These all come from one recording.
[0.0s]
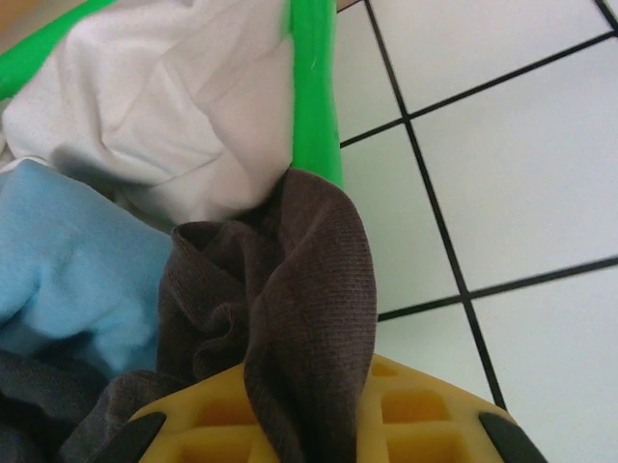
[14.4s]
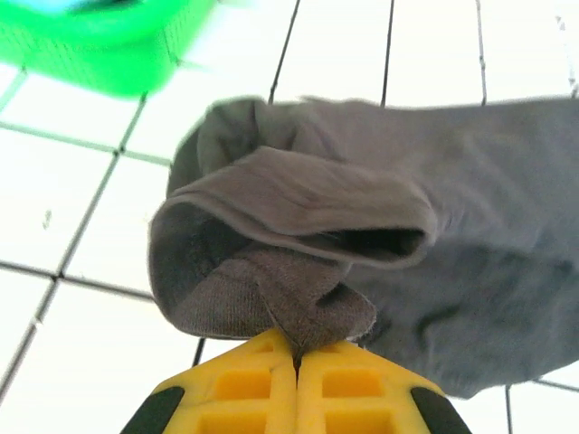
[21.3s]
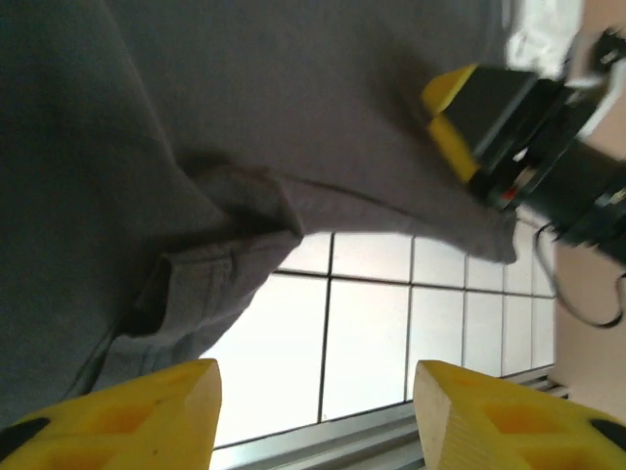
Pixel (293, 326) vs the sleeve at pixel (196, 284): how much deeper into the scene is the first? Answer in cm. 6.4 cm
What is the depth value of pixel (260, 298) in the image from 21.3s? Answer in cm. 23.2 cm
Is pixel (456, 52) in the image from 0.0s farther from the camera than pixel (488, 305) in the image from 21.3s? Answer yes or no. No
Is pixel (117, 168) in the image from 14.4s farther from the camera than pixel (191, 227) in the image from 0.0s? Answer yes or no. Yes
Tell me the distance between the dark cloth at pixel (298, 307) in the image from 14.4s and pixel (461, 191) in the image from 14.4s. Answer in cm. 22.4 cm
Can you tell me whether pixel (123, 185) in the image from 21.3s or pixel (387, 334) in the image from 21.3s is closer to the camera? Pixel (123, 185) in the image from 21.3s
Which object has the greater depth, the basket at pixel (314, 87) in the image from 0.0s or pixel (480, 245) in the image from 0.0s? Pixel (480, 245) in the image from 0.0s
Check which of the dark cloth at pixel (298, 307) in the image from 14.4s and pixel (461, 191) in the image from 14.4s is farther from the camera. Pixel (461, 191) in the image from 14.4s
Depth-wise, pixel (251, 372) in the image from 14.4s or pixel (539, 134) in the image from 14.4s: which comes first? Pixel (251, 372) in the image from 14.4s
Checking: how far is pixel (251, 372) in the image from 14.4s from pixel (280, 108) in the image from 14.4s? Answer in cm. 24.0 cm
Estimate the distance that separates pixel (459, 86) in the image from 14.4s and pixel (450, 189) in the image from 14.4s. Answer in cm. 14.3 cm
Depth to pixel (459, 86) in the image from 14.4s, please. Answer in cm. 34.5 cm
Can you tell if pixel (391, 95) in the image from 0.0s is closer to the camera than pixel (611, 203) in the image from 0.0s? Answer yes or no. No
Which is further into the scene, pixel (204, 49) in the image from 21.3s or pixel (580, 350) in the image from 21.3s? Pixel (580, 350) in the image from 21.3s
